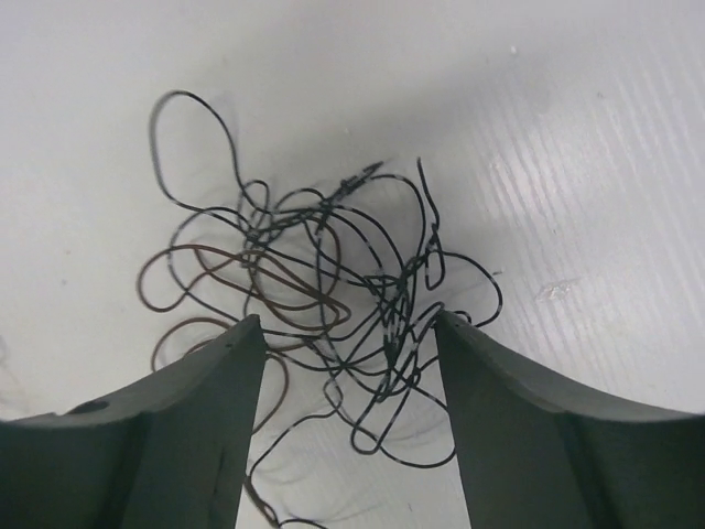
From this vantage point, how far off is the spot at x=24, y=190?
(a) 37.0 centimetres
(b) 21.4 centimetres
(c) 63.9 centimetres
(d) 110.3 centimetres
b
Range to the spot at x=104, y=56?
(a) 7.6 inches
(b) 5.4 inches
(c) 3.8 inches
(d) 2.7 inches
a
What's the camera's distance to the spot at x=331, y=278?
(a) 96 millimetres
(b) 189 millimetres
b
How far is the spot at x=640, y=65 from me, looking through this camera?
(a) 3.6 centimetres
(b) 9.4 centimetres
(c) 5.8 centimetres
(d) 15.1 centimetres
d
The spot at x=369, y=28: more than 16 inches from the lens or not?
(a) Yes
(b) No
b
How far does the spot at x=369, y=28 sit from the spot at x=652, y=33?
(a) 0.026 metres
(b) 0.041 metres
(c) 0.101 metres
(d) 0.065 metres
c
